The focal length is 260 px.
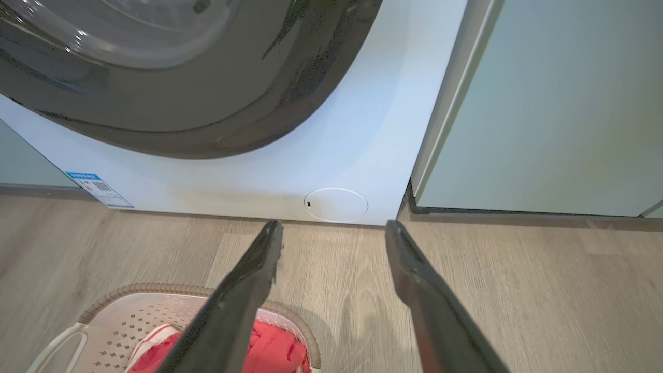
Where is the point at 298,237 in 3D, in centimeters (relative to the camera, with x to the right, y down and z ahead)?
(-6.1, 10.7, 51.6)

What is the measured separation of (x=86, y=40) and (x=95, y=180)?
29.7 centimetres

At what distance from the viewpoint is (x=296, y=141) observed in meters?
0.32

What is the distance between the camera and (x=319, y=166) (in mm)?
356

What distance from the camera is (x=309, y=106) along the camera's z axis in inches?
9.12

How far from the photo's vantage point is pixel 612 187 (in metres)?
0.38

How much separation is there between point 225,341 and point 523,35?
304 millimetres

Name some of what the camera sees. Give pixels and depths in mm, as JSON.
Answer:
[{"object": "pale panel", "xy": [544, 103], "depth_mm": 270}]

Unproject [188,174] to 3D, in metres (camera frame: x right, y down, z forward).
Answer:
(-0.222, -0.017, 0.403)

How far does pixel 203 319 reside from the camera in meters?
0.06

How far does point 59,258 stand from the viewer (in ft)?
1.65

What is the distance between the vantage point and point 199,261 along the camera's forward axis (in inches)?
19.29

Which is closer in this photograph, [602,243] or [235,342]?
[235,342]

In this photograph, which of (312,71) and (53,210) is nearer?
(312,71)

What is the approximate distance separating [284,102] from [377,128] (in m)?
0.12

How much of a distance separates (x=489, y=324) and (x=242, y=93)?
0.50 m

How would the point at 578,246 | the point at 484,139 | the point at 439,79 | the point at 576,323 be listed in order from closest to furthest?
the point at 439,79 → the point at 484,139 → the point at 576,323 → the point at 578,246

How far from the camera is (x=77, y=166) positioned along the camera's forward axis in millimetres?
419
